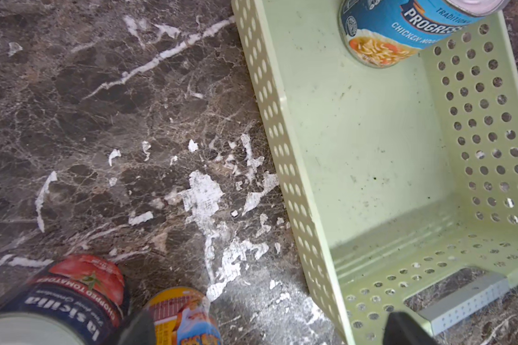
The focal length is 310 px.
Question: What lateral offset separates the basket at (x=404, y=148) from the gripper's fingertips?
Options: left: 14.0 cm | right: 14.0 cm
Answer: right: 14.0 cm

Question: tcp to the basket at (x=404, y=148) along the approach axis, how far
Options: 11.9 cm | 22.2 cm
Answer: 22.2 cm

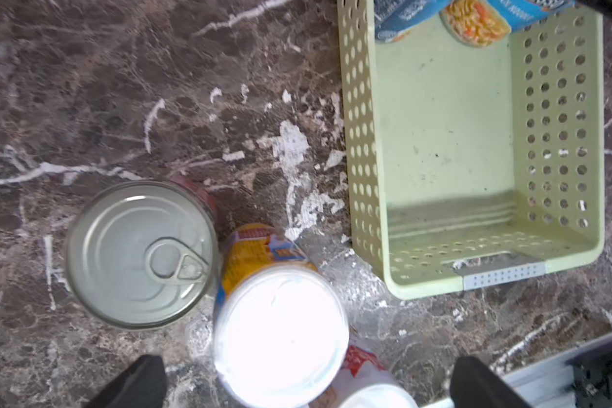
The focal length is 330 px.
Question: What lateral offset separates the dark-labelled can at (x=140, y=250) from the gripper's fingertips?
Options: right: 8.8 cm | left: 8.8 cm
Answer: left: 8.8 cm

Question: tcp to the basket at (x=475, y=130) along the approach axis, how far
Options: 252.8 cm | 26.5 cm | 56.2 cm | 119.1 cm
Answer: 26.5 cm

